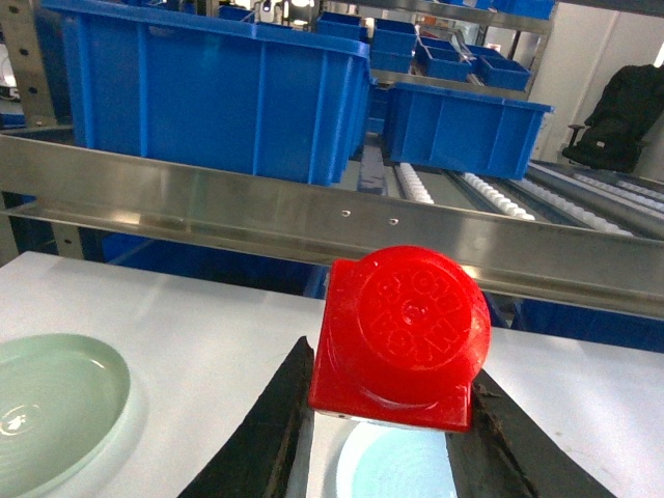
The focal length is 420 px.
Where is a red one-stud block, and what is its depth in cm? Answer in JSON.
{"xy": [407, 329], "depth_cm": 7.2}
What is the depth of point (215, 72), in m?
0.45
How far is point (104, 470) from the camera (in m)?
0.34
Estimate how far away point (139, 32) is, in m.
0.44
